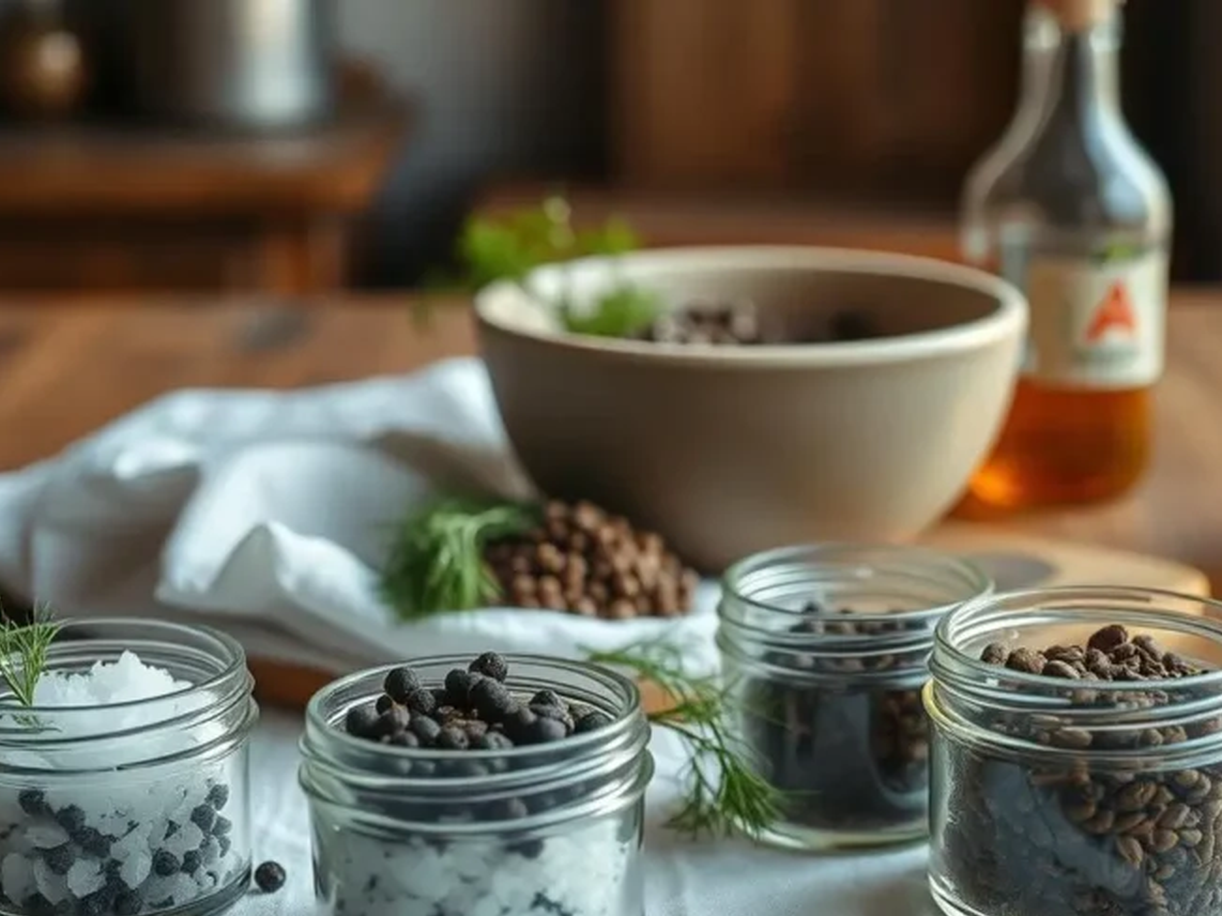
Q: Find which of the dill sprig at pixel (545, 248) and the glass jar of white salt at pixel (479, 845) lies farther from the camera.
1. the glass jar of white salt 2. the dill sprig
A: 2
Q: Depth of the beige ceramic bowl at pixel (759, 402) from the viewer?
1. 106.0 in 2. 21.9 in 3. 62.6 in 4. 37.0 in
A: 4
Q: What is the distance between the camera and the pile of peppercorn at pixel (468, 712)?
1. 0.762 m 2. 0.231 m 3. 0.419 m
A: 1
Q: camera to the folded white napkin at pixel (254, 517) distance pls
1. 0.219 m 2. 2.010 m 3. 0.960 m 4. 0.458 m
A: 3
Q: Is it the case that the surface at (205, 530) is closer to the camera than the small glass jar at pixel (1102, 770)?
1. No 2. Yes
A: 1
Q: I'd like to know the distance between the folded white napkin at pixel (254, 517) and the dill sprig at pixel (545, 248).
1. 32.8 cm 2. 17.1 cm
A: 2
